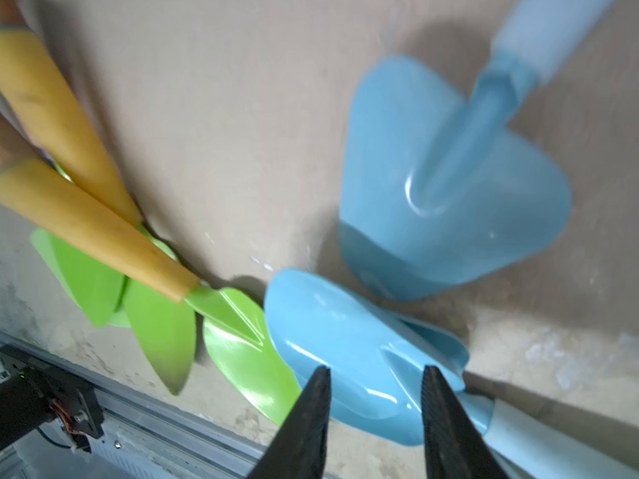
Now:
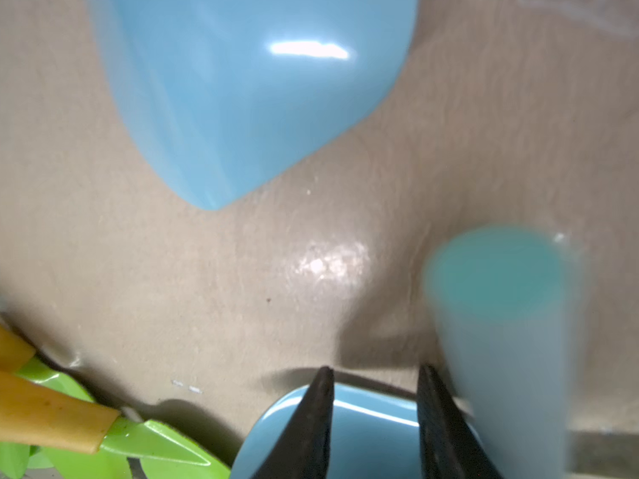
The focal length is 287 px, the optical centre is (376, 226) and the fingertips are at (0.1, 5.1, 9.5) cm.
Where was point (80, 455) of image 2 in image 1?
[168, 301]
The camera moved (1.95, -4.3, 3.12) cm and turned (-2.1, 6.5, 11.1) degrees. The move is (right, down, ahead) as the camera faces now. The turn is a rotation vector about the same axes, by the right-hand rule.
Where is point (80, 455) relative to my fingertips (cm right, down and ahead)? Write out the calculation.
In image 1: (168, 301)
Lens distortion: small, but non-square pixels can throw off triangulation
Depth by eye ≈ 18.1 cm
Right of the camera ≈ -18.7 cm
Down from the camera ≈ 13.5 cm
Offset = (right, down, depth) − fingertips = (-18.7, 13.5, 18.1) − (0.1, 5.1, 9.5) = (-18.8, 8.4, 8.6) cm
Is that point where the fingertips would close? no
